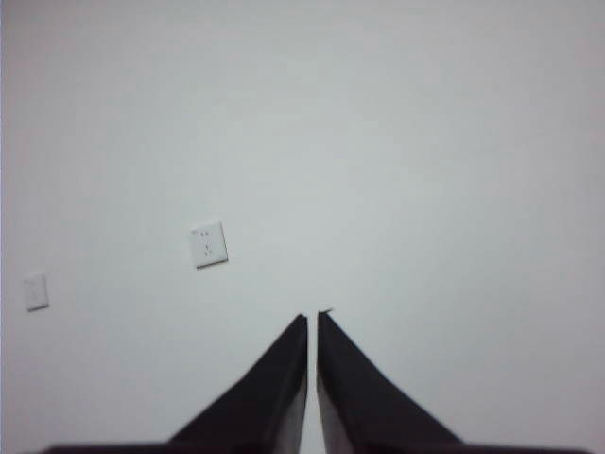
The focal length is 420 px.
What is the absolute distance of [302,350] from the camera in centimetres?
9.9

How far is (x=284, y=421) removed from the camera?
72 millimetres

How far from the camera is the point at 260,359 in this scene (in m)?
0.092

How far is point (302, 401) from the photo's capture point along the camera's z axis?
9.9 cm

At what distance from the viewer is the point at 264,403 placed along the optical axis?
73 millimetres

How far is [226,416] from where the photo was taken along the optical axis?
2.64 inches

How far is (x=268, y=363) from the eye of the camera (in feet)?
0.296

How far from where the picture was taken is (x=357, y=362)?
9.0cm

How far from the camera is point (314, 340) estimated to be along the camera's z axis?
0.723 meters
